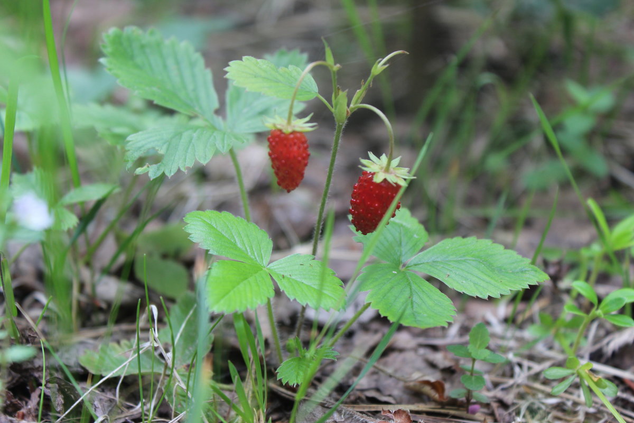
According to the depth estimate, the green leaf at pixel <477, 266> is 17 centimetres from the camera.
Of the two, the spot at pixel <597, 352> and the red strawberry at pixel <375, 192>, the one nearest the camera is the red strawberry at pixel <375, 192>.
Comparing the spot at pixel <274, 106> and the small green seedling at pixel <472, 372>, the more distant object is the spot at pixel <274, 106>.
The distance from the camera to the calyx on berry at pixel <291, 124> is 16 centimetres.
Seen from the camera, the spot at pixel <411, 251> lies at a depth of 17 centimetres.
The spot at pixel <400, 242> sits 17 centimetres from the camera.
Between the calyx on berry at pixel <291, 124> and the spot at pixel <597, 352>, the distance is 11 centimetres.
